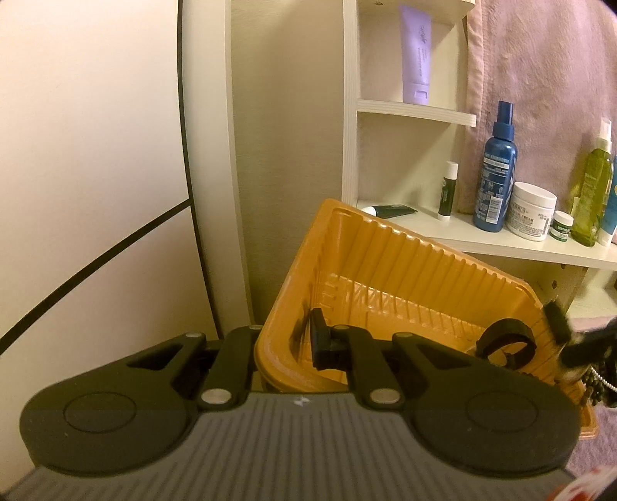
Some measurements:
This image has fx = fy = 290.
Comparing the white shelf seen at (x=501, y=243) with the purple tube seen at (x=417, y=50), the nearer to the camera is the purple tube.
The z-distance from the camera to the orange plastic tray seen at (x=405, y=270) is 241 mm.
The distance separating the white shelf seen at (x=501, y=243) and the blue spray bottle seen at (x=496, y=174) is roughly 80 mm.
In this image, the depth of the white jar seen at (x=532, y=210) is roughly 256 mm.
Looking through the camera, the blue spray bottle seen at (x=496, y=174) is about 262 mm away.
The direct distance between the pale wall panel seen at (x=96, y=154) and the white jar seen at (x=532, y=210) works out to 472 mm.
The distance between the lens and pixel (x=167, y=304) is 338 mm.
